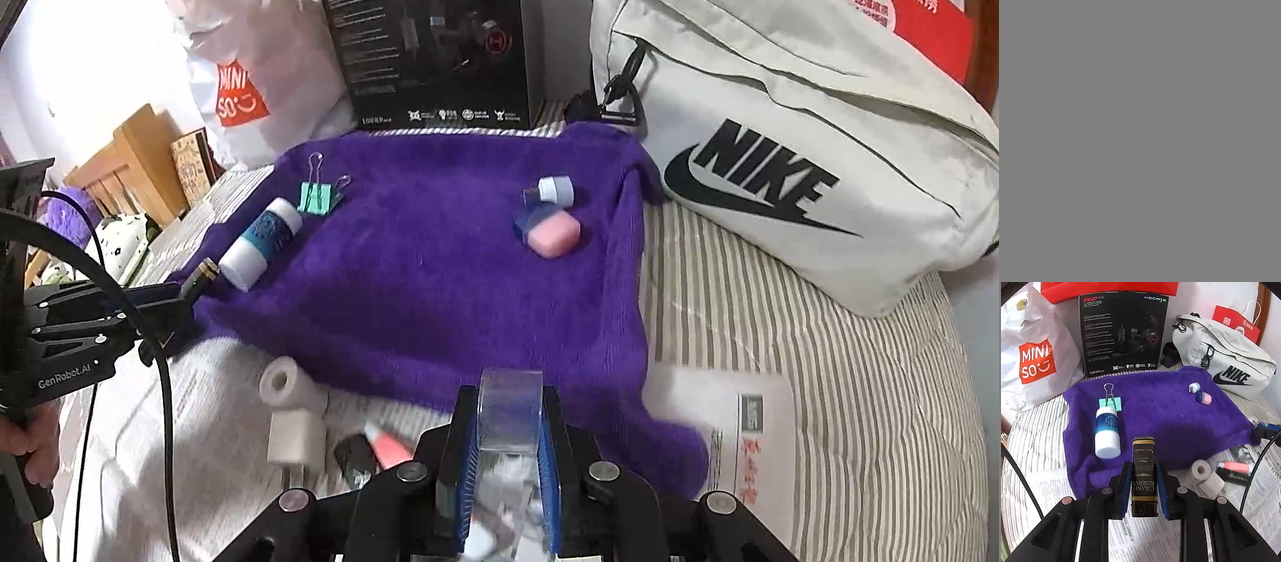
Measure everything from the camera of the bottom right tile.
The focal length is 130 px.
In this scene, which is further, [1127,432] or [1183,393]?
[1183,393]

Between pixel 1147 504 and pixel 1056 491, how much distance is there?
0.479 ft

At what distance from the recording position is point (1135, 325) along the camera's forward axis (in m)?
0.259

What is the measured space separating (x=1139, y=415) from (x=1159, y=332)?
0.769 ft

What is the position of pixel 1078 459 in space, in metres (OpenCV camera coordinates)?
(-0.080, 0.046, 0.149)

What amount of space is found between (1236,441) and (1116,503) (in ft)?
0.765

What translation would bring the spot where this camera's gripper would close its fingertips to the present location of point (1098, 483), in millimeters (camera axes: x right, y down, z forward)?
(-53, 27, 10)

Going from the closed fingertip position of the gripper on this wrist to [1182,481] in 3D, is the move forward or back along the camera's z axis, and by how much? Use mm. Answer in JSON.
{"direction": "forward", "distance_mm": 47}

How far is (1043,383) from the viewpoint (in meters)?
0.220

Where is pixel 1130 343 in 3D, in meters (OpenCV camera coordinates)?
(-0.027, -0.202, 0.297)

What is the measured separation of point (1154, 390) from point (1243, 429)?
217mm

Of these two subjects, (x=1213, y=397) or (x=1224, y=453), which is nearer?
(x=1224, y=453)

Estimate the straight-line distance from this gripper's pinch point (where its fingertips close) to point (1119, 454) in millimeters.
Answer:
64

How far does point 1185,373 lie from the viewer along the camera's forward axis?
31.3 centimetres

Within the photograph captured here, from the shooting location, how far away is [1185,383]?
0.317 m

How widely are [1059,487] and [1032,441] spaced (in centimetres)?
12.4

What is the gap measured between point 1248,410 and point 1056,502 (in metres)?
0.501

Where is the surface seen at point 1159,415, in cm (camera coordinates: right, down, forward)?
(3.6, -1.3, 25.1)

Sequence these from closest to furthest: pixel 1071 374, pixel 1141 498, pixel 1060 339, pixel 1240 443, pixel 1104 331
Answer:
1. pixel 1141 498
2. pixel 1060 339
3. pixel 1240 443
4. pixel 1104 331
5. pixel 1071 374

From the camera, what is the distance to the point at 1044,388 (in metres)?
0.231

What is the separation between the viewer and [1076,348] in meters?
0.255

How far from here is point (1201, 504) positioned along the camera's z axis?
0.058 metres

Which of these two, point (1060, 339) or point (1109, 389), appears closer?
point (1060, 339)

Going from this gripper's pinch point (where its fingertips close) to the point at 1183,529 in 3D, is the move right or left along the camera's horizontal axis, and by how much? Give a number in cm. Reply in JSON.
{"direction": "right", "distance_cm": 1.8}

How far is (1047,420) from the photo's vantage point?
9.30 inches

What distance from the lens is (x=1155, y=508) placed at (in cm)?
9.5

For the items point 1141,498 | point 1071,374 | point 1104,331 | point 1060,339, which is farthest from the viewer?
point 1071,374
